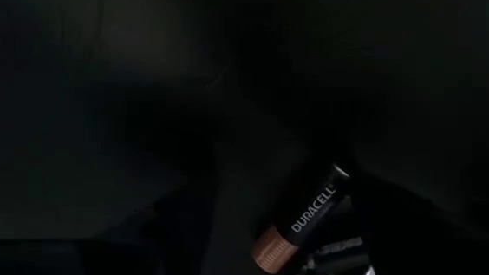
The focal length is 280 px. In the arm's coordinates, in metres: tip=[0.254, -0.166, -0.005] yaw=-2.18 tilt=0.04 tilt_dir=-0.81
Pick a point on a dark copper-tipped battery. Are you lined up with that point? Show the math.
Dark copper-tipped battery: pixel (310, 202)
Going straight down, the gripper lands at: (278, 175)
Gap right in the image: about 0.012 m
Gap up in the image: about -0.006 m
Image right, in the arm's axes = (cos(yaw), sin(yaw)) = (cos(-2.18), sin(-2.18)) = (-0.572, -0.820)
Image up, in the arm's axes = (-sin(yaw), cos(yaw)) = (0.820, -0.572)
Move = gap right * image right + gap up * image up = 0.012 * (-0.572, -0.820) + (-0.006) * (0.820, -0.572) = (-0.012, -0.006) m
Goal = tip + move = (0.254, -0.166) + (-0.012, -0.006) = (0.242, -0.172) m
Length of the move = sqrt((-0.012)^2 + (-0.006)^2) = 0.013 m
Lined up (within 0.02 m)? 0.013 < 0.02, so yes
